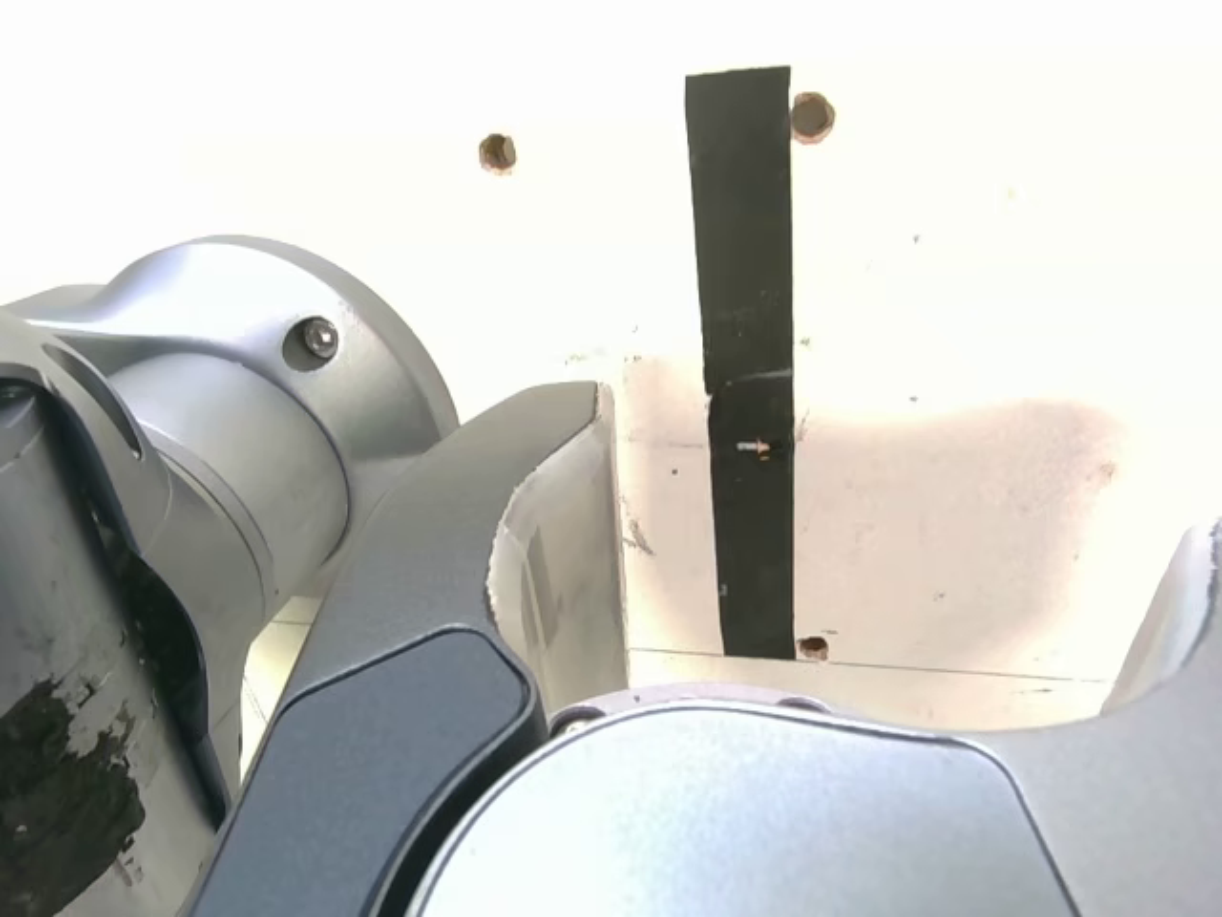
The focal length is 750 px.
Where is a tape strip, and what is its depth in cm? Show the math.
Position in the image: (745, 365)
Edge pixels: (703, 364), (793, 362)
Span in pixels = √((793 - 703)² + (364 - 362)²) = 90 px
Real span ≈ 2.0 cm
Distance from the camera = focal length × real span / span in pixels = 750 × 2.0 / 90 = 16.7 cm
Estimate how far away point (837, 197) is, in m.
0.149
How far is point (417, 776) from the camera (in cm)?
6.2
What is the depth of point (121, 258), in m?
0.191
